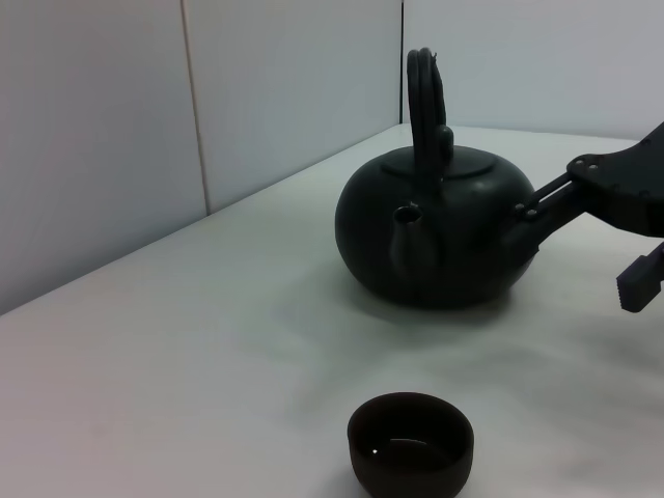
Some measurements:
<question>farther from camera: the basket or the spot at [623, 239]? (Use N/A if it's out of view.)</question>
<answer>N/A</answer>
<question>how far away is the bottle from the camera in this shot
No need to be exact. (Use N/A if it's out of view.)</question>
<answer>N/A</answer>
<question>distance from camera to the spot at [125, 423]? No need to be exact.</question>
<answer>32 cm</answer>
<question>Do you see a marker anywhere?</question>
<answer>No</answer>
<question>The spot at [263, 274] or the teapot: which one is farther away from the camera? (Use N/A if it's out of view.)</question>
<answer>The spot at [263, 274]</answer>
